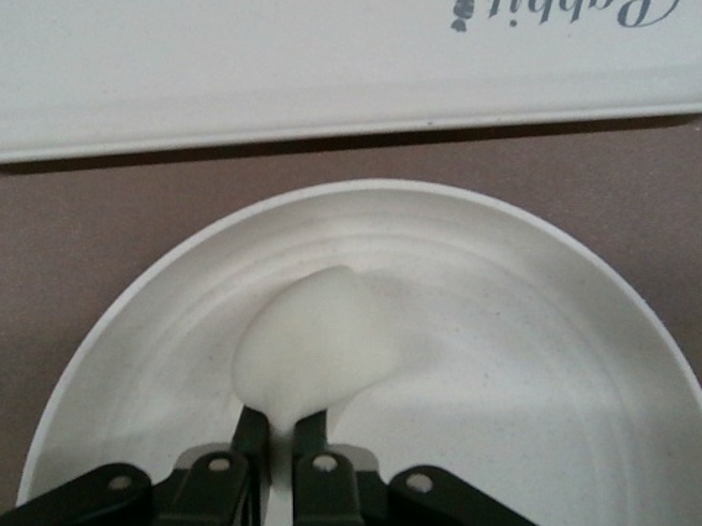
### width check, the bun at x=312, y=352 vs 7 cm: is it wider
no

